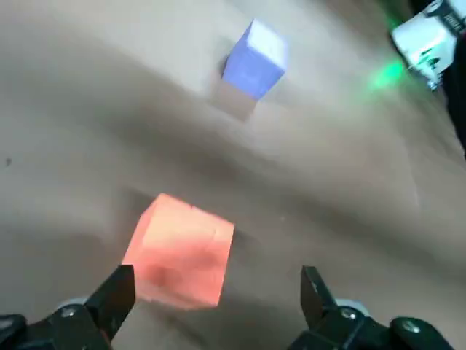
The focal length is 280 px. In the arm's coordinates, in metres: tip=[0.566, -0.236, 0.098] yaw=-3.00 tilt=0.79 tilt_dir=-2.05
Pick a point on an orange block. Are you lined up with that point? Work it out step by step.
Orange block: pixel (182, 247)
Going straight down, the gripper lands at: (192, 280)
Gap right in the image ~ -0.009 m
Gap up in the image ~ 0.021 m
Image right, in the arm's axes = (cos(yaw), sin(yaw)) = (cos(-3.00), sin(-3.00)) = (-0.990, -0.141)
Image up, in the arm's axes = (-sin(yaw), cos(yaw)) = (0.141, -0.990)
Move = gap right * image right + gap up * image up = -0.009 * (-0.990, -0.141) + 0.021 * (0.141, -0.990) = (0.012, -0.020) m
Goal = tip + move = (0.566, -0.236) + (0.012, -0.020) = (0.578, -0.256) m
Distance to move = sqrt(0.012**2 + (-0.020)**2) = 0.023 m
Lined up (within 0.02 m)? 0.023 >= 0.02, so no
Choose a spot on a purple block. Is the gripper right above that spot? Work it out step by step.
Purple block: pixel (255, 60)
Going straight down, the gripper lands at: (192, 280)
Gap right in the image ~ 0.060 m
Gap up in the image ~ 0.253 m
Image right, in the arm's axes = (cos(yaw), sin(yaw)) = (cos(-3.00), sin(-3.00)) = (-0.990, -0.141)
Image up, in the arm's axes = (-sin(yaw), cos(yaw)) = (0.141, -0.990)
Move = gap right * image right + gap up * image up = 0.060 * (-0.990, -0.141) + 0.253 * (0.141, -0.990) = (-0.024, -0.259) m
Goal = tip + move = (0.566, -0.236) + (-0.024, -0.259) = (0.542, -0.495) m
Distance to move = sqrt((-0.024)**2 + (-0.259)**2) = 0.260 m
Lined up (within 0.02 m)? 0.260 >= 0.02, so no
